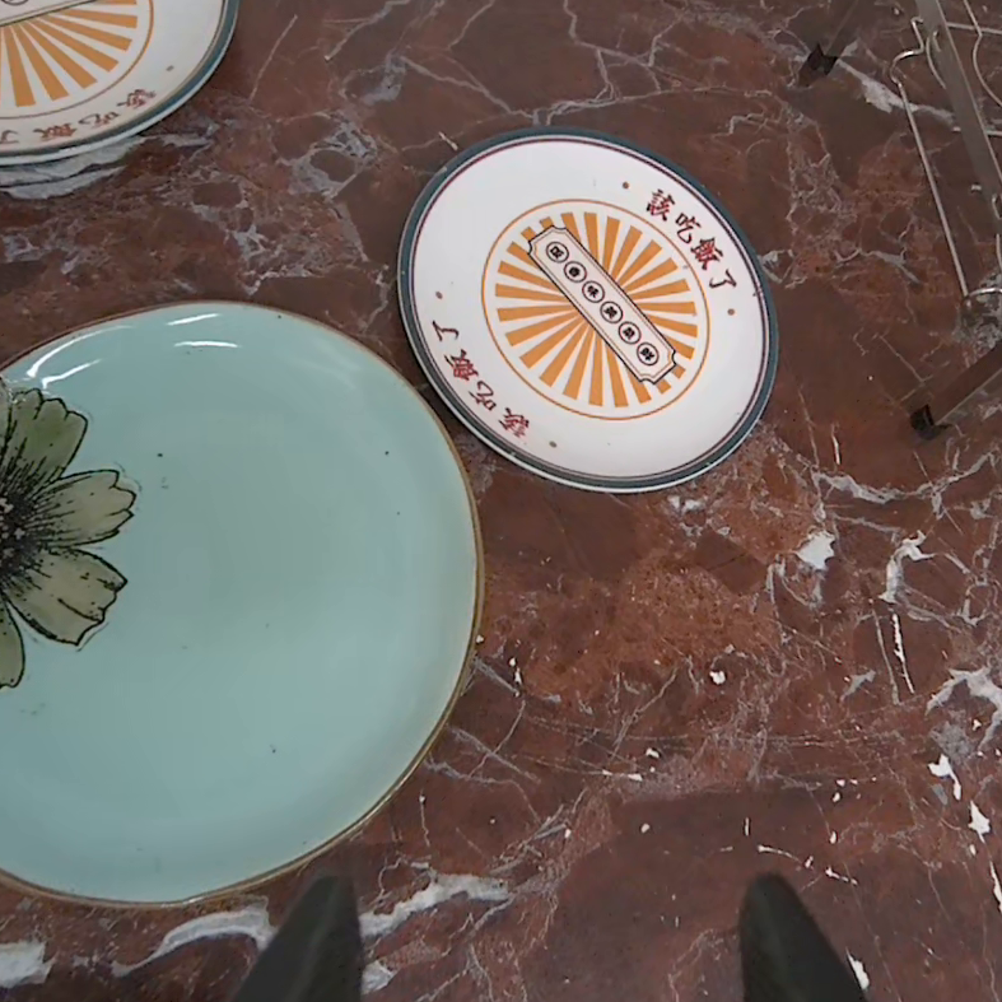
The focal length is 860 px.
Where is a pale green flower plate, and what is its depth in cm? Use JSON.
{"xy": [175, 573], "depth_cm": 30.8}
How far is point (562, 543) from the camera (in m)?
0.363
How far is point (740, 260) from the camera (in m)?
0.429
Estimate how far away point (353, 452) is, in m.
0.338
